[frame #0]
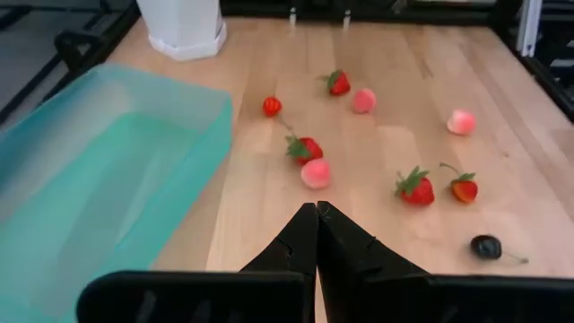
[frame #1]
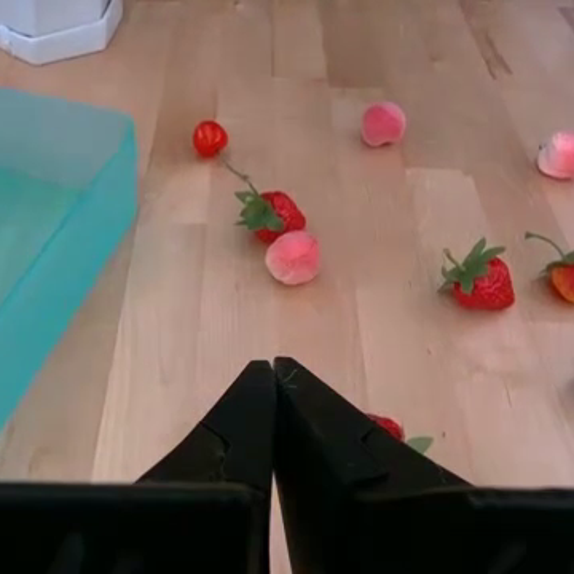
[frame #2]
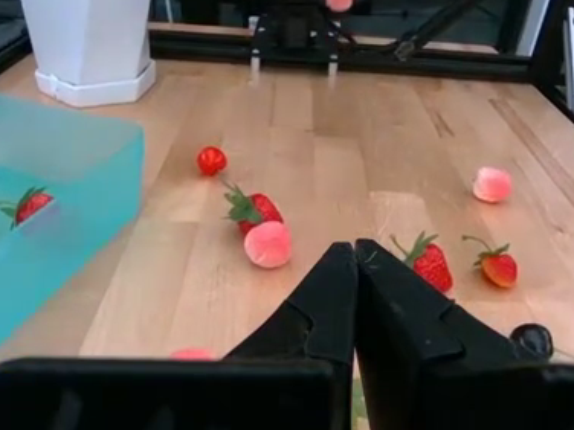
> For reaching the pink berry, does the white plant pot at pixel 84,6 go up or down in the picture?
Down
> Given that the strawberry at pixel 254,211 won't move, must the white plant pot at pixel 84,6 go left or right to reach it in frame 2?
Right
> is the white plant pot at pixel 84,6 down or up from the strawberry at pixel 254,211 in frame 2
Up
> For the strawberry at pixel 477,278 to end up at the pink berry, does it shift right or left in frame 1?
Left
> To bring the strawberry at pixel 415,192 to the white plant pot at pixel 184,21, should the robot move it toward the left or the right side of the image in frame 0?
Left
